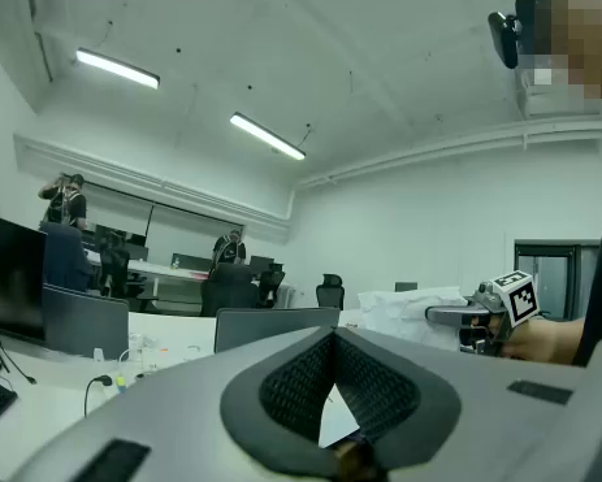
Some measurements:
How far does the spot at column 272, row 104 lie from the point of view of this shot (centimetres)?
261.5 cm

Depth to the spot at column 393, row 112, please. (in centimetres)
215.6 cm

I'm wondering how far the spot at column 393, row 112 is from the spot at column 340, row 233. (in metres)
2.092 m

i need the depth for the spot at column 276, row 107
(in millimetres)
2654 mm

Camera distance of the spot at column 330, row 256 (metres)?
3.434 m

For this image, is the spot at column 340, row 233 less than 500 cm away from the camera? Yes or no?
yes

